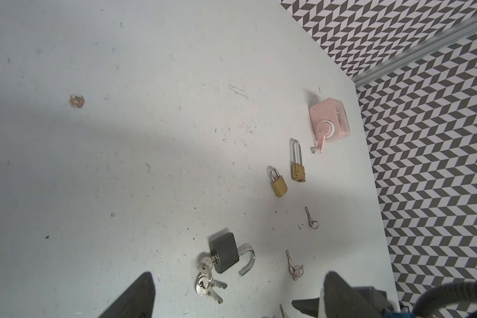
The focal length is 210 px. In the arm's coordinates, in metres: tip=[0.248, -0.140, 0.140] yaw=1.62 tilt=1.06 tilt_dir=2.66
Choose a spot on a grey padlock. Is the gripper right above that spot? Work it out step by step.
Grey padlock: at (224, 251)
Spot straight below the gripper: (134, 270)
Error right in the image: about 0.089 m
Error up in the image: about 0.015 m
Image right, in the arm's axes = (cos(yaw), sin(yaw)) = (cos(1.62), sin(1.62)) = (-0.049, 0.999)
Image up, in the arm's axes = (-sin(yaw), cos(yaw)) = (-0.999, -0.049)
Move = error right * image right + error up * image up = 0.089 * (-0.049, 0.999) + 0.015 * (-0.999, -0.049) = (-0.019, 0.088) m
Goal = tip + move = (0.248, -0.140) + (-0.019, 0.088) = (0.229, -0.052) m
Distance to move = sqrt((-0.019)^2 + 0.088^2) = 0.090 m
Lined up (within 0.02 m)? 0.090 >= 0.02, so no
